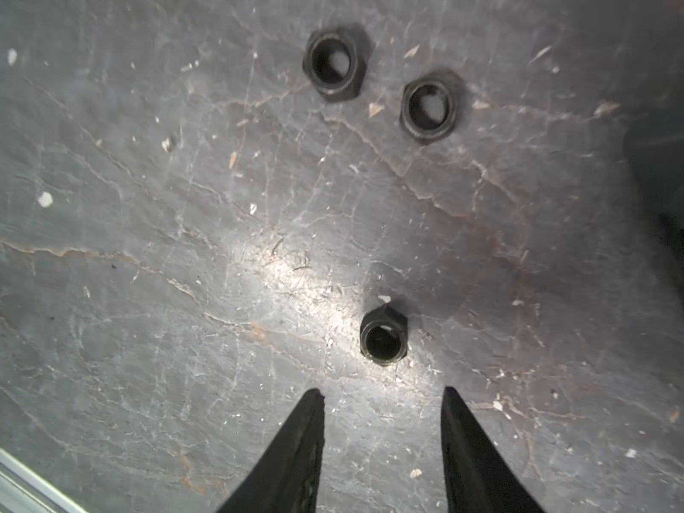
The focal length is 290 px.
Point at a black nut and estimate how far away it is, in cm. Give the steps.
Position in the image: (385, 346)
Edge pixels: (360, 335), (407, 334)
Size in pixels = √((407 - 360)² + (335 - 334)²) = 47 px
Real size ≈ 2.0 cm
Distance = focal length × real size / size in pixels = 290 × 2.0 / 47 = 12.3 cm
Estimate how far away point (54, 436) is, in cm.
16.7
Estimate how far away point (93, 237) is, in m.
0.141
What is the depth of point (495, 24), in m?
0.108
